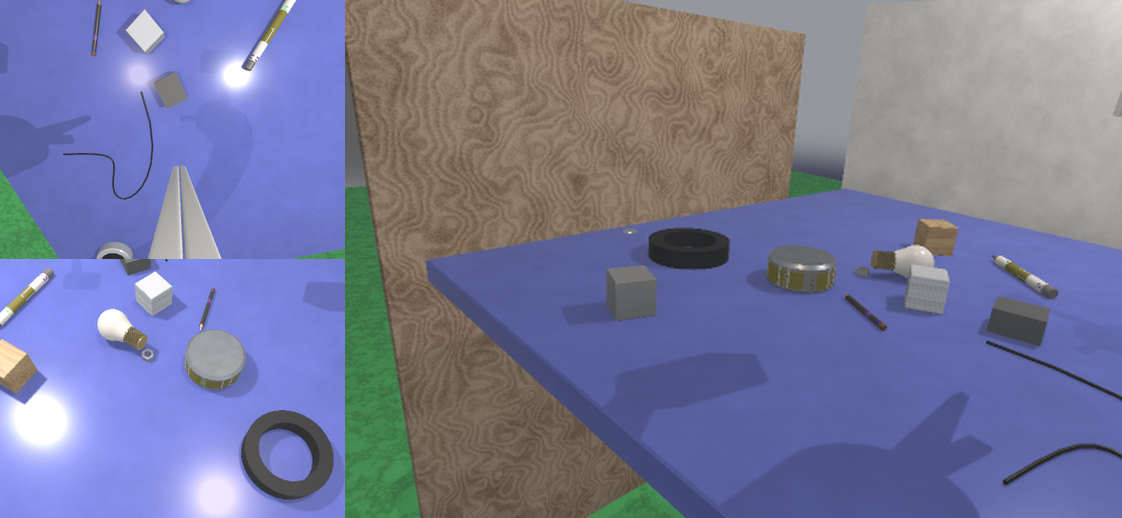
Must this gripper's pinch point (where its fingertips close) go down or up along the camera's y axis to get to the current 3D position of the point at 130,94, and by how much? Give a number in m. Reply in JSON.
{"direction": "up", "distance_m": 0.095}

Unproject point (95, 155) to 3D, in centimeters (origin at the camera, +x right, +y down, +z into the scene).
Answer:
(-16.4, 5.6, 37.4)

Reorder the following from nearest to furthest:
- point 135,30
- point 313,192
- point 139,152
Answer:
1. point 135,30
2. point 139,152
3. point 313,192

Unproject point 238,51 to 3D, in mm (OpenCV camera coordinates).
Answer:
(118, -139, 311)

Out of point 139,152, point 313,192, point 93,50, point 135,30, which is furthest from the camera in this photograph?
point 313,192

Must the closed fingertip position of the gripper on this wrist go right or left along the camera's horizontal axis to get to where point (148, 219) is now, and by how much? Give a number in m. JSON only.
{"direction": "left", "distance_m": 0.064}

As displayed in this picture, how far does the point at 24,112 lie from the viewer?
0.344 m

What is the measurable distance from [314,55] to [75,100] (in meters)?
0.449

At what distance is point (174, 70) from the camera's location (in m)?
0.320

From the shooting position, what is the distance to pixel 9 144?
0.365 m

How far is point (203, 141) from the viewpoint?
36.5 cm

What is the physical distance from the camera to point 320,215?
43.0cm

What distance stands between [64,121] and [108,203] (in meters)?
0.213

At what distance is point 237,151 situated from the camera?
0.373m

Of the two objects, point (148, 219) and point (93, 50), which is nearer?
point (93, 50)

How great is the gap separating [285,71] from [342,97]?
0.130m

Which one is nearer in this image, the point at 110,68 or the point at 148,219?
the point at 110,68

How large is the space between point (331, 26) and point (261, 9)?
0.422ft

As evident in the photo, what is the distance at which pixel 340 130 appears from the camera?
36.0 centimetres

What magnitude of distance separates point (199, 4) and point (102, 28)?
0.168 meters

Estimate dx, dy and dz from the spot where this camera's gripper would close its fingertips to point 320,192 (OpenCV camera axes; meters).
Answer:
(0.342, 0.120, 0.282)

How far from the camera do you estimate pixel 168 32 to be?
0.987 feet

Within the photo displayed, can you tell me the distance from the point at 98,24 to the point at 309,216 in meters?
0.621

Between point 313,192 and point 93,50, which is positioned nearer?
point 93,50

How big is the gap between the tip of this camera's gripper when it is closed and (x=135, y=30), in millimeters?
231

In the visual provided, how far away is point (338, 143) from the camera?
14.53 inches

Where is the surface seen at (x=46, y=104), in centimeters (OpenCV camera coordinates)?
(-24.6, -4.8, 33.9)
